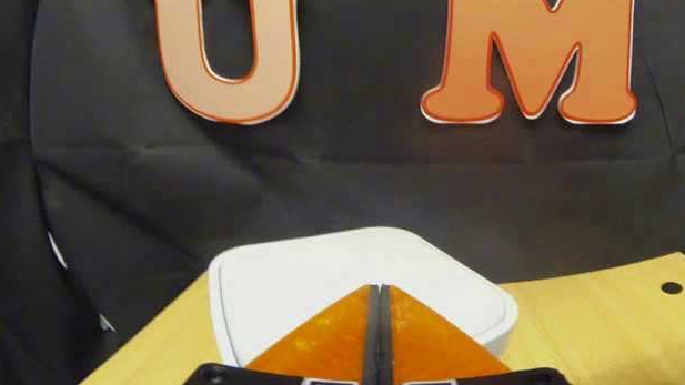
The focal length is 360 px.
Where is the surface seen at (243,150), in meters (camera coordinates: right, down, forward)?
(-0.172, -0.078, 0.598)

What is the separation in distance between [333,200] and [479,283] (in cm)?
36.4

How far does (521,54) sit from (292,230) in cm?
52.8

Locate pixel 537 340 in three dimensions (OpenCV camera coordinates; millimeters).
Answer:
(329, 320, 520)

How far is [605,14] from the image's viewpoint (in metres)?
0.374

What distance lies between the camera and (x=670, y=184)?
516 millimetres

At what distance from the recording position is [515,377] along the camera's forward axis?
7.4 cm

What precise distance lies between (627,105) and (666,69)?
12.7cm

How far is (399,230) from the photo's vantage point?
0.408 metres

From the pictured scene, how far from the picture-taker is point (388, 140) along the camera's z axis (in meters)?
0.533

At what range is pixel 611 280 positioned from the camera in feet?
2.036

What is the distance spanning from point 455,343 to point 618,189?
2.130 feet

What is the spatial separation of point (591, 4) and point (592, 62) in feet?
0.348

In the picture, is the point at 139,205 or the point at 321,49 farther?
the point at 139,205

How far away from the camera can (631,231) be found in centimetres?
58.7

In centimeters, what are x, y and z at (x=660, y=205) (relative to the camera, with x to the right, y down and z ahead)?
(67.2, 7.9, 54.6)

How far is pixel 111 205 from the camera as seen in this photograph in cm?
67.1

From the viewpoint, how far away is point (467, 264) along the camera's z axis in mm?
673

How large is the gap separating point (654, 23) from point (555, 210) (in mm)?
431

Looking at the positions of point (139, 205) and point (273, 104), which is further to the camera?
point (139, 205)

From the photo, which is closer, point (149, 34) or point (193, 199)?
point (149, 34)
